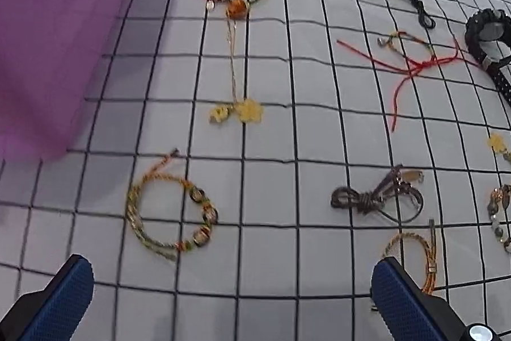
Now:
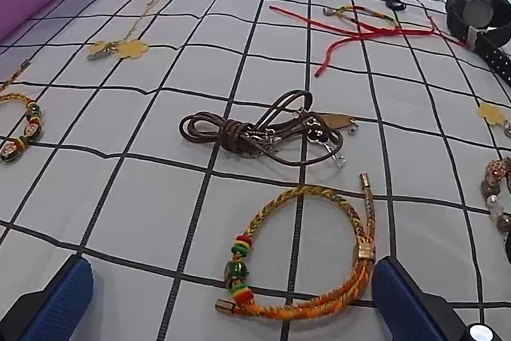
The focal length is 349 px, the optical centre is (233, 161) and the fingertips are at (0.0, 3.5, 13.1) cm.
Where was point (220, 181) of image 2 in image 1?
[358, 233]
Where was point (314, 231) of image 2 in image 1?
[409, 257]
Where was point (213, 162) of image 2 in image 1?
[351, 220]
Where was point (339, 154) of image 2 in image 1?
[415, 201]
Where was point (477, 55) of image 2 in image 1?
[488, 76]
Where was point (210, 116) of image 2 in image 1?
[348, 190]
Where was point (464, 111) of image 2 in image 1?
[480, 143]
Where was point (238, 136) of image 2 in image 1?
[369, 204]
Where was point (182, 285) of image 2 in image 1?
[355, 301]
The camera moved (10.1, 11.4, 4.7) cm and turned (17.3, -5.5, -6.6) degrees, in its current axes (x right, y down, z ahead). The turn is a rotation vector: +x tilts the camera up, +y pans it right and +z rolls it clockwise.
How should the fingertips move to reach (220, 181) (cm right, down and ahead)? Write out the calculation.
In image 1: (358, 233)
Lens distortion: small
With the camera's turn undone = (358, 233) rotated by (-17.3, 5.5, 6.6) degrees = (399, 380)
Parallax in y = 380 − 181 = 199 px
Pixels from centre = 380 − 161 = 219 px
Depth = (focal length × move down − pixels from centre × move ahead) ÷ parallax = (349 × 11.4 − 219 × 4.7) ÷ 199 = (3978.6 − 1029.3) ÷ 199 = 2949.3 ÷ 199 = 14.8 cm
Right of the camera = (x − centre x) × depth ÷ focal length = (220 − 233) × 14.8 ÷ 349 = -0.6 cm
Down from the camera = (y − centre y) × depth ÷ focal length = (181 − 161) × 14.8 ÷ 349 = 0.8 cm
Offset = (right, down, depth) − fingertips = (-0.6, 0.8, 14.8) − (0.0, 3.5, 13.1) = (-0.6, -2.7, 1.7) cm
Between the fingers? no
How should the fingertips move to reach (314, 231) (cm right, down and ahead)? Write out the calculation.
In image 1: (409, 257)
Lens distortion: too large to triangulate
Estimated depth ≈ 12.5 cm
Right of the camera = (x − centre x) × depth ÷ focal length = (314 − 233) × 12.5 ÷ 349 = 2.9 cm
Down from the camera = (y − centre y) × depth ÷ focal length = (231 − 161) × 12.5 ÷ 349 = 2.5 cm
Offset = (right, down, depth) − fingertips = (2.9, 2.5, 12.5) − (0.0, 3.5, 13.1) = (2.9, -1.0, -0.6) cm
Between the fingers? maybe
